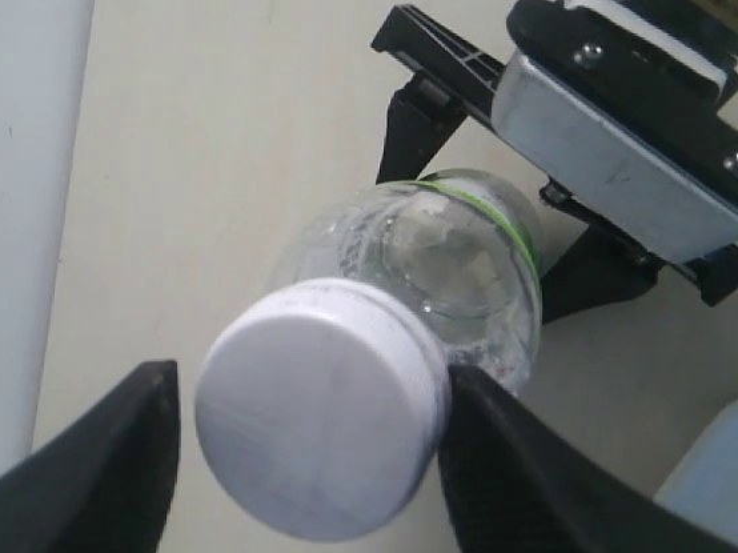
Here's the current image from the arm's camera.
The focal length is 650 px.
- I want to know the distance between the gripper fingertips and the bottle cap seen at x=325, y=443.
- 0.7 inches.
